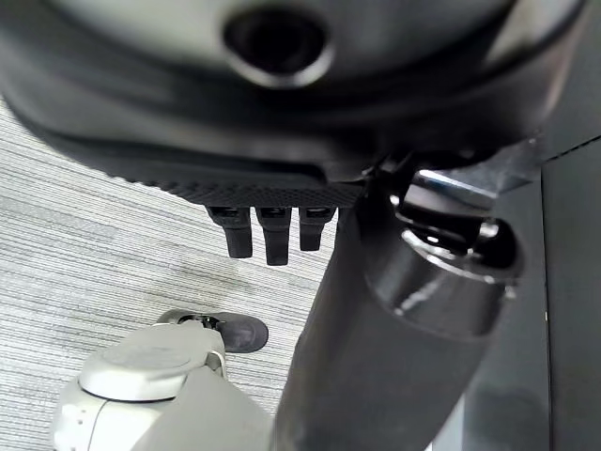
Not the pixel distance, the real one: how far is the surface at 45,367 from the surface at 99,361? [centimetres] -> 36.7 centimetres.
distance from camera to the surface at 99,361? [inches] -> 8.4 inches.
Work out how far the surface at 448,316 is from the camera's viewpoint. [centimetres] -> 6.2 centimetres.
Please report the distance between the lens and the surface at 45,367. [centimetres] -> 44.4 centimetres.
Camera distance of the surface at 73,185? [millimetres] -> 479 millimetres.
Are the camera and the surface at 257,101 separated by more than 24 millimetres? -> Yes.
